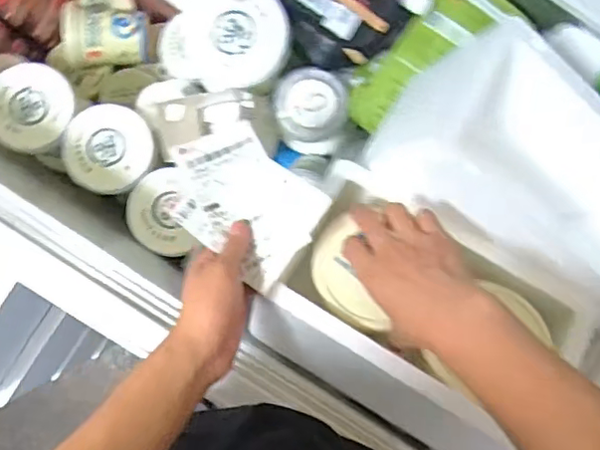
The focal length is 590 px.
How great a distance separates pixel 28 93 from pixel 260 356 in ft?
1.639

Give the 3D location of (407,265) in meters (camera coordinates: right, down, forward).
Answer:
(0.085, 0.032, 0.469)

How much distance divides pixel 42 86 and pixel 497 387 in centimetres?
72.5

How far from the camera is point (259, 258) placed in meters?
0.503

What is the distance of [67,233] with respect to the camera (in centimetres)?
63.5

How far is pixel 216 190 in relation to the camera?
52.0 cm

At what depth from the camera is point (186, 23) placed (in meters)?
0.962

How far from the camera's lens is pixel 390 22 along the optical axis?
2.274 ft

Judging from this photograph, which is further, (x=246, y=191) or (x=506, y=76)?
(x=506, y=76)

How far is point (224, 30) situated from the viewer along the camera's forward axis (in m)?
0.711

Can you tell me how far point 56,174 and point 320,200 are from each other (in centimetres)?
59.1

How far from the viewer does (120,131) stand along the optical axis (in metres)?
0.830

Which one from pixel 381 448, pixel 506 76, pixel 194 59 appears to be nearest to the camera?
pixel 506 76

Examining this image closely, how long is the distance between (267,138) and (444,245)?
42.2 cm

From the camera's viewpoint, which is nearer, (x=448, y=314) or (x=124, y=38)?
(x=448, y=314)

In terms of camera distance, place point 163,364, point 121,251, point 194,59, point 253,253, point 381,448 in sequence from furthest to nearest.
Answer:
point 194,59 > point 121,251 > point 381,448 > point 253,253 > point 163,364

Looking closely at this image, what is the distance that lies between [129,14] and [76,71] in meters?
0.140

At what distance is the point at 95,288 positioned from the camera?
627 mm

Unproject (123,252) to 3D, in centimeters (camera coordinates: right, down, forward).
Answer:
(-24.8, 3.9, 82.4)

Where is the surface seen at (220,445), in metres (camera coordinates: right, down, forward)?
(-0.064, 0.177, 0.470)

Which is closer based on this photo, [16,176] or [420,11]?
[420,11]

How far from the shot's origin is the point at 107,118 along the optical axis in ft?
2.726

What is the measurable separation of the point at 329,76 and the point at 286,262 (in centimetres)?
32.5
